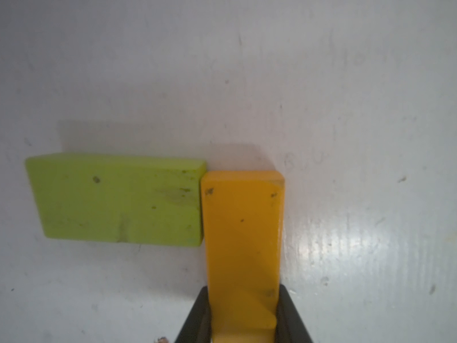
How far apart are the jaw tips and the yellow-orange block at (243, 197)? 2.2 in
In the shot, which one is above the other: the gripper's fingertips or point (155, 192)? point (155, 192)
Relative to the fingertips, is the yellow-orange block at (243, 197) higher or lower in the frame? higher
